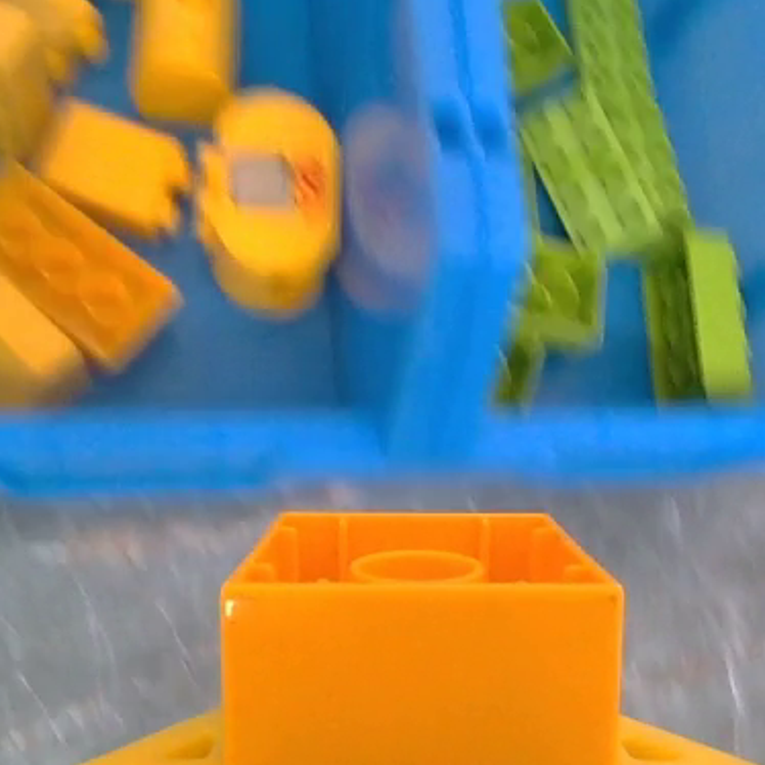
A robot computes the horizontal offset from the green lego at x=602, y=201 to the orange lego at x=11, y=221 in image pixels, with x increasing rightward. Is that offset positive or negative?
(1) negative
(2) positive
(1)

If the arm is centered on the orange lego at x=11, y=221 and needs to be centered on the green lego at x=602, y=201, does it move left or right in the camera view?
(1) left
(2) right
(2)

